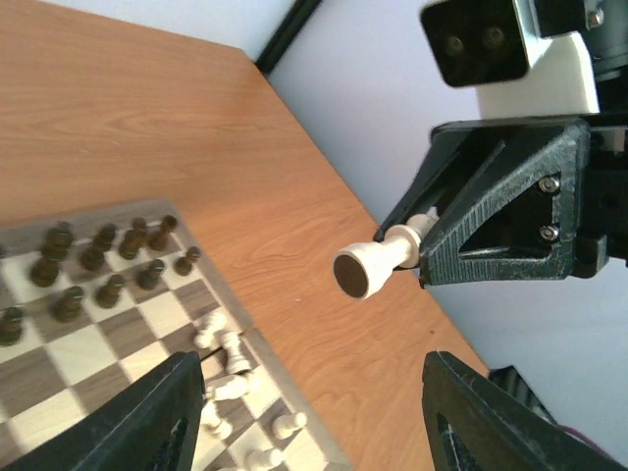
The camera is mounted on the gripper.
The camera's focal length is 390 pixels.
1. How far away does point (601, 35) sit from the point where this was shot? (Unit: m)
0.174 m
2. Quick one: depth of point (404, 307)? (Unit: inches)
21.6 in
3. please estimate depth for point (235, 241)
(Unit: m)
0.413 m
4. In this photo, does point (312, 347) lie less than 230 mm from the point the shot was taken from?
nope
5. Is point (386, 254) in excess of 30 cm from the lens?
nope
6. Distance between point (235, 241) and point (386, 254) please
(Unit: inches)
12.1 in
